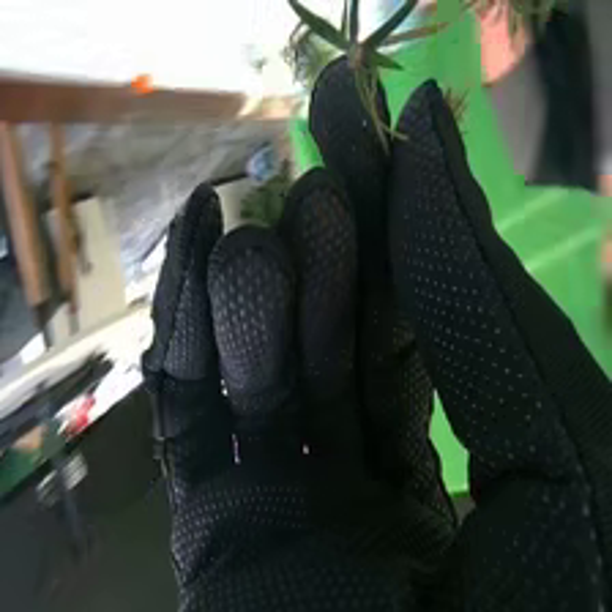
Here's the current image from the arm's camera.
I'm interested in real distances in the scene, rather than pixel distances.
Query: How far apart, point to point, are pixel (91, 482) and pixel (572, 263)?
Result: 154.6cm.
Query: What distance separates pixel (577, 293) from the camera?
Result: 114.2cm.
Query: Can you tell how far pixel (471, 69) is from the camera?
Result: 116.9cm.
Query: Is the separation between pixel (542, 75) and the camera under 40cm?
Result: No.
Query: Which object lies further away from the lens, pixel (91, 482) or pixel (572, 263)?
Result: Pixel (572, 263).
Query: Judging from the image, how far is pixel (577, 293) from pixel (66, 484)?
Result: 158.3cm.
